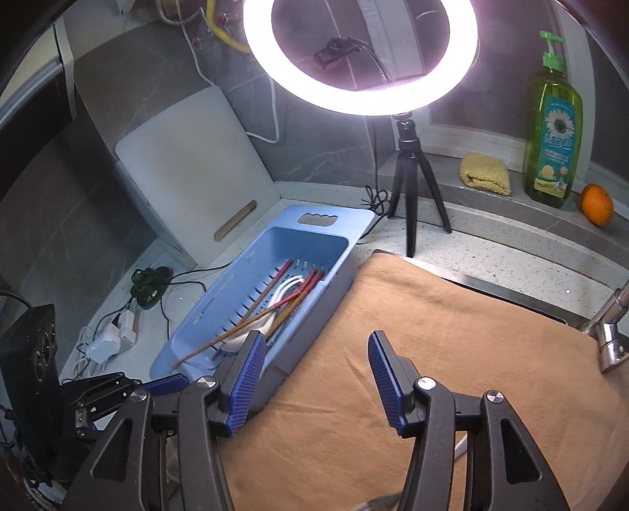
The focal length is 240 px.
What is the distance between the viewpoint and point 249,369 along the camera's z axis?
0.297 ft

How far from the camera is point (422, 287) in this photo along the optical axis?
0.282 m

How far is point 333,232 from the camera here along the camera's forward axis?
0.336 meters

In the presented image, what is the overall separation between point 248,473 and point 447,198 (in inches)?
19.37

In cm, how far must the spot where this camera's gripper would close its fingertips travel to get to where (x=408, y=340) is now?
16.3

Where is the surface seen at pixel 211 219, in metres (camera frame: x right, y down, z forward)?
(-0.240, -0.121, 0.515)

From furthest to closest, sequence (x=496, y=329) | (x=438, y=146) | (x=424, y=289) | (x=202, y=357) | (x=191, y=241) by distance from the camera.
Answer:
(x=191, y=241), (x=438, y=146), (x=202, y=357), (x=424, y=289), (x=496, y=329)

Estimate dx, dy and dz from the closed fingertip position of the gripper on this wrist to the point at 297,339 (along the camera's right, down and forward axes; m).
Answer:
(-0.022, 0.039, 0.140)

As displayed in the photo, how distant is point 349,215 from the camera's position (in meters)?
0.350

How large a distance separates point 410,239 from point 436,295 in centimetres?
11.8

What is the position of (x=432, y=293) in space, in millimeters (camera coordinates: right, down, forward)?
(143, 26, 273)

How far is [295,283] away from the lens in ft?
1.272

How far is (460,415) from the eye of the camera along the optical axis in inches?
2.38

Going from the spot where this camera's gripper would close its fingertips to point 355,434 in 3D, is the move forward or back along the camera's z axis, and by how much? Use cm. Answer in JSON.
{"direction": "forward", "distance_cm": 7.2}

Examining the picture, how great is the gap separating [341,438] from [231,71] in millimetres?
638

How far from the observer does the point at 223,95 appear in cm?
41.9

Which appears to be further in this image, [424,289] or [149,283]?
[149,283]

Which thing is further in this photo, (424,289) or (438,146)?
(438,146)

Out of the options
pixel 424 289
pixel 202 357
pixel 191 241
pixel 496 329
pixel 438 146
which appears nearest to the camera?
pixel 496 329

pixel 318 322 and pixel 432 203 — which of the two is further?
pixel 432 203

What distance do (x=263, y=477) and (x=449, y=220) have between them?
468 mm

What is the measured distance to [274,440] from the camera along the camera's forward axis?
0.704ft

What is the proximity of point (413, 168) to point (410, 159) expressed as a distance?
0.013m

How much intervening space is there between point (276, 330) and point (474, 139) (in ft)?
1.613

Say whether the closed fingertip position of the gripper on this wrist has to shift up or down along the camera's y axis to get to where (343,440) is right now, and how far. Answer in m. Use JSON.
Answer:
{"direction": "down", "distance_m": 0.132}

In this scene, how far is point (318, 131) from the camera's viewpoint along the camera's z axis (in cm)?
40.6

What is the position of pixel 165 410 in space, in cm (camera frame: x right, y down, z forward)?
(-5.2, 4.8, 6.2)
